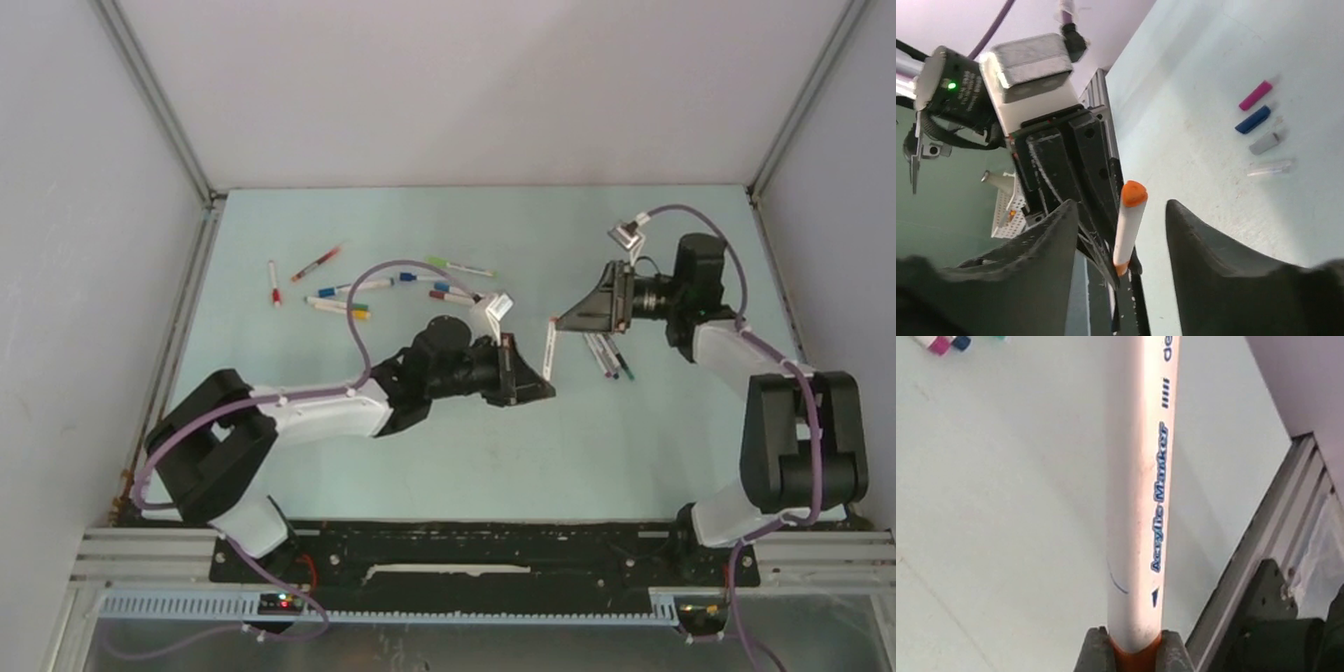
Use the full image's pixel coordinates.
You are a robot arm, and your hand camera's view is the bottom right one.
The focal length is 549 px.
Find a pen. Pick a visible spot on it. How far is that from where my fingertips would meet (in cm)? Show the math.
Where the fingertips would meet: pixel (1139, 642), depth ≈ 14.9 cm
Pen: pixel (1144, 463), depth ≈ 9.8 cm
Forward = object depth - fingertip depth = 9.8 - 14.9 = -5.1 cm
Right of the fingertips ≈ 0.2 cm
Down from the fingertips ≈ -3.8 cm
Distance = √(forward² + right² + down²) = √((-5.1)² + 0.2² + (-3.8)²) = 6.4 cm
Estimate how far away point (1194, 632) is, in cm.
41.8
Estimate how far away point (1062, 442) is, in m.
0.332
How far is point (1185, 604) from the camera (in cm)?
40.8
